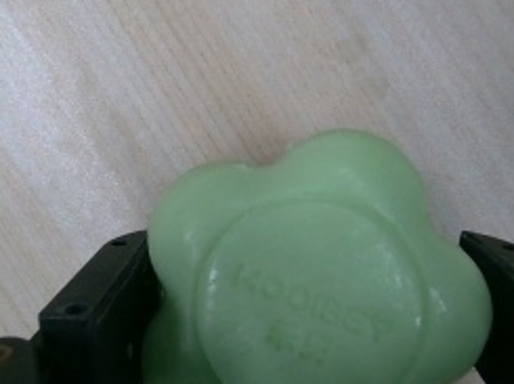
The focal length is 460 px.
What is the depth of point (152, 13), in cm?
10.5
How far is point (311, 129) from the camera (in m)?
0.108
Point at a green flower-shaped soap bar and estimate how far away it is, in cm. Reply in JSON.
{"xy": [322, 320], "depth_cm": 6.2}
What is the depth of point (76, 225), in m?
0.112
